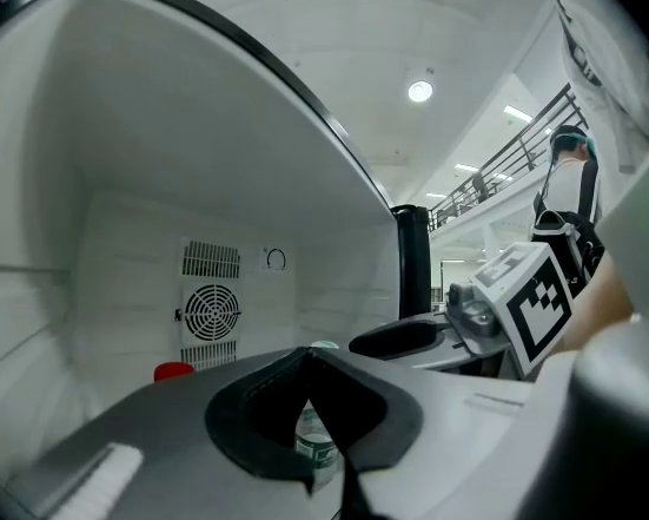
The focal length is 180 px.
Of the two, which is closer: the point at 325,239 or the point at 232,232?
the point at 232,232

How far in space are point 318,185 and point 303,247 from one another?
0.648ft

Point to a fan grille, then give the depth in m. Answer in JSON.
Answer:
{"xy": [210, 309], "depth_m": 0.225}

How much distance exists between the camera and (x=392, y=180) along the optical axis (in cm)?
738.6

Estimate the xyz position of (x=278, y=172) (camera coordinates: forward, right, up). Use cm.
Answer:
(16.1, -4.4, 8.6)

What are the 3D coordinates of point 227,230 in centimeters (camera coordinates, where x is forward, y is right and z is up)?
(25.8, -15.3, 4.7)

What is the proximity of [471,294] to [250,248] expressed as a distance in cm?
30.7

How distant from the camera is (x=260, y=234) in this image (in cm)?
30.9

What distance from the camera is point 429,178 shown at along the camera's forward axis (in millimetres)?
6548

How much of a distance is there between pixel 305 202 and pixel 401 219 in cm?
17.6

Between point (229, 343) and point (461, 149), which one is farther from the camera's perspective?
point (461, 149)

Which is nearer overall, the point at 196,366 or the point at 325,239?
the point at 196,366

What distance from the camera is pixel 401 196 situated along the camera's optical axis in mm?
8190

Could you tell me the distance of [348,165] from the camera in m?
0.16

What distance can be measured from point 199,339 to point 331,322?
22.4 cm

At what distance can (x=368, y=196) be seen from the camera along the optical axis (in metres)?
0.21

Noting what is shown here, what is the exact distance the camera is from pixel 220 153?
0.12 metres

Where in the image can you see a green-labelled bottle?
[316,445]

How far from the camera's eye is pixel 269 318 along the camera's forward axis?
0.31 m
